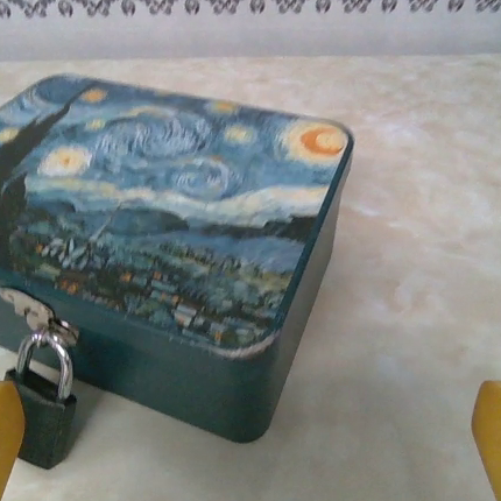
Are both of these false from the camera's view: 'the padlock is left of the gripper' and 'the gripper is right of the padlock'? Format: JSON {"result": "no"}
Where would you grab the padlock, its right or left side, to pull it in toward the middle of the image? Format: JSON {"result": "right"}
